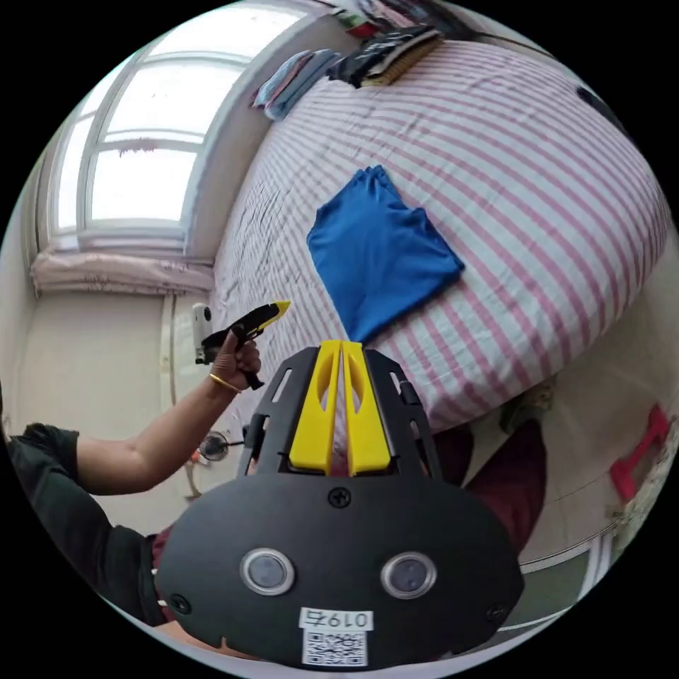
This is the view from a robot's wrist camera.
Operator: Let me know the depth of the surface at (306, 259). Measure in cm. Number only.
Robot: 57.8
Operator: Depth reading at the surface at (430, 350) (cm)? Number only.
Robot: 31.0
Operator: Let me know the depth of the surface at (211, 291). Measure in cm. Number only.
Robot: 198.7
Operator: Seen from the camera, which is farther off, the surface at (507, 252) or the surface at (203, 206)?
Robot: surface at (203, 206)
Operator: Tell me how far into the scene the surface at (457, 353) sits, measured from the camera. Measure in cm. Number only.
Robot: 27.3
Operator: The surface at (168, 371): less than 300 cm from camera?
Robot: yep
